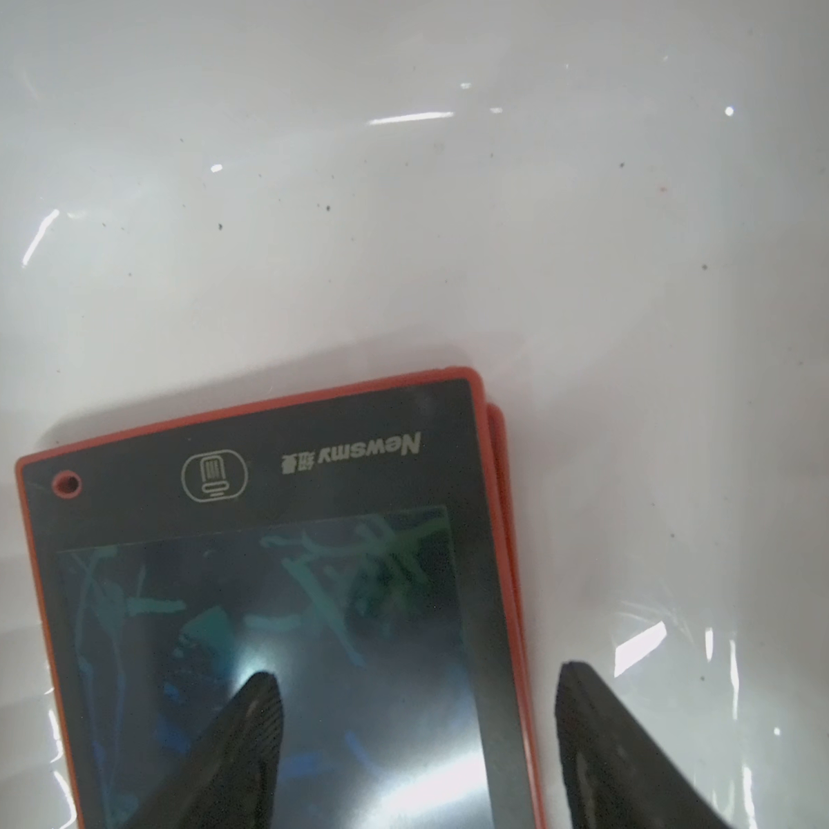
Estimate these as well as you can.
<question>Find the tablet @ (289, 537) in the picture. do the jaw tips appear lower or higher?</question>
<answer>Lower</answer>
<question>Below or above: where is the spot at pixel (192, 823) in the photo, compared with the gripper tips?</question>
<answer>Below</answer>
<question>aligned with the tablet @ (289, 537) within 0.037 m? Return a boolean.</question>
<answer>True</answer>
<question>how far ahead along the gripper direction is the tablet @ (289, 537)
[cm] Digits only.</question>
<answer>2.8</answer>
